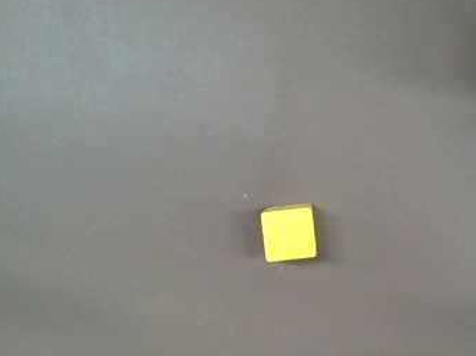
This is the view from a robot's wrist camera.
[request] How much jaw opening does the block require? Answer in centimetres. Round it. Tell me briefly.
[reply] About 5 cm, judging by the image.
[request] Tell me the distance from the camera to the block. Answer in centimetres. Round it. Tell me briefly.
[reply] It's 52 cm away.
